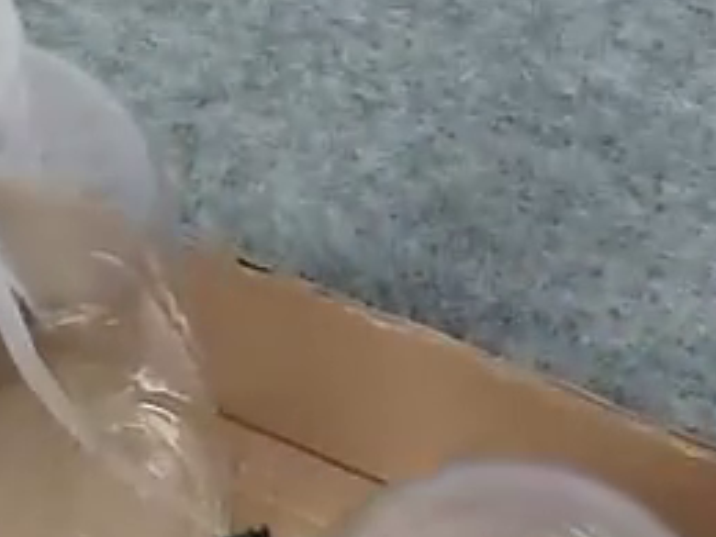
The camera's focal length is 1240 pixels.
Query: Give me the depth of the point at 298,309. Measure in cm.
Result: 18.0 cm
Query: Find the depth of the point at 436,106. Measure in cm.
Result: 26.9 cm
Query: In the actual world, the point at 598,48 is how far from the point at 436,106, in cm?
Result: 4.2 cm
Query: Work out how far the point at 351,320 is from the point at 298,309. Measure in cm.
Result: 0.8 cm
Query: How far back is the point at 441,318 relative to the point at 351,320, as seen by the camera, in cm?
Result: 6.1 cm
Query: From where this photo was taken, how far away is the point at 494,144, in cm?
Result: 26.4 cm
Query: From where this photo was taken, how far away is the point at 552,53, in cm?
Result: 28.0 cm
